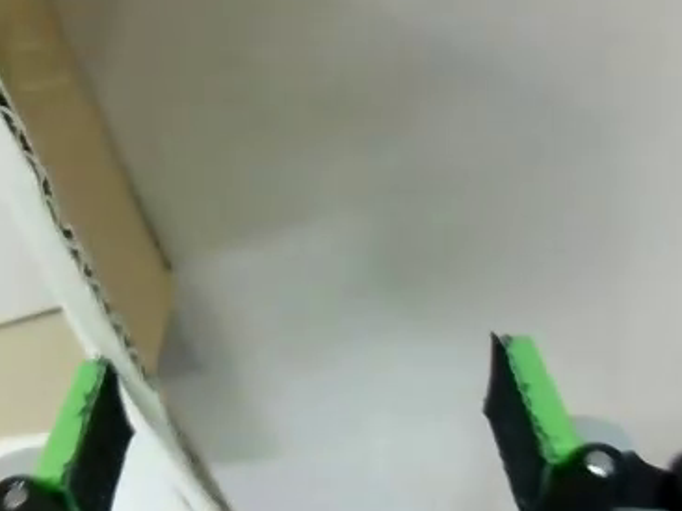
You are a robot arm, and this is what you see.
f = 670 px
[request] Does the camera see the spot at pixel x=39, y=296 at a greater distance than the spot at pixel x=411, y=413? (Y/N)
[reply] N
[request] Say which is nearer to the lens: the spot at pixel x=47, y=71 or the spot at pixel x=339, y=413. Tell me briefly.
[reply] The spot at pixel x=47, y=71 is closer.
[request] how far away is the spot at pixel x=173, y=15 from the camera in this shot
Tell me briefly.
[reply] Approximately 253 mm.
[request] How far back from the lens is the spot at pixel x=632, y=248? Tell me briefly.
[reply] Estimated at 320 mm.
[request] How far off is the spot at pixel x=394, y=131 from whoever took this picture? Tell me briefly.
[reply] The camera is 284 mm from the spot at pixel x=394, y=131.
